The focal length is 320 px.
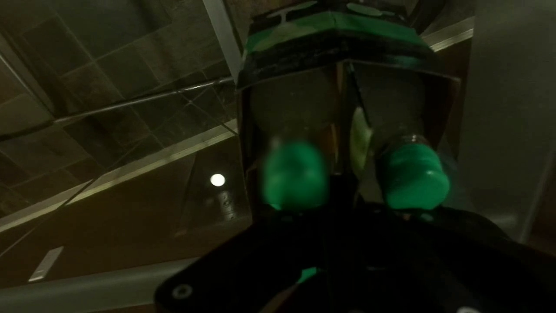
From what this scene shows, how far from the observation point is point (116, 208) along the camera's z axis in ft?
3.508

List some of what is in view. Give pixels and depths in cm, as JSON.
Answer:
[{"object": "packet", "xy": [299, 33], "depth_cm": 18.6}]

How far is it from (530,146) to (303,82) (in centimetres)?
28.9

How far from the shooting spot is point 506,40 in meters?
0.255

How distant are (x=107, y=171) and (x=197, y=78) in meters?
0.623

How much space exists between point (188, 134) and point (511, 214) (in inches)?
41.47

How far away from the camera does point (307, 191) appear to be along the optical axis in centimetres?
13.5

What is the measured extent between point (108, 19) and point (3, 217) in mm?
1214

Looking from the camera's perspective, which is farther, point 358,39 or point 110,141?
point 110,141

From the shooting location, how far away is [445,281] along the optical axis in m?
0.080

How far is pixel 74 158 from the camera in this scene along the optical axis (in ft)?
4.319

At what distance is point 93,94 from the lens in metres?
1.128

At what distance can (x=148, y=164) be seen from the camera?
1242 millimetres

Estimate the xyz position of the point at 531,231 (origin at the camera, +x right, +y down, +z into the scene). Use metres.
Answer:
(0.320, 0.093, 0.407)

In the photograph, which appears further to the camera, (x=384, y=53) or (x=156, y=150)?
(x=156, y=150)

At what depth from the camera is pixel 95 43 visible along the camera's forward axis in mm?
1010

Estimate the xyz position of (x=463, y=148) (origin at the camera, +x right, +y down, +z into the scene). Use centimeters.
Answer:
(18.9, -1.0, 33.0)

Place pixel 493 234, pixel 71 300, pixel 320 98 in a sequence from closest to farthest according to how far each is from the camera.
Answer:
pixel 493 234 → pixel 320 98 → pixel 71 300
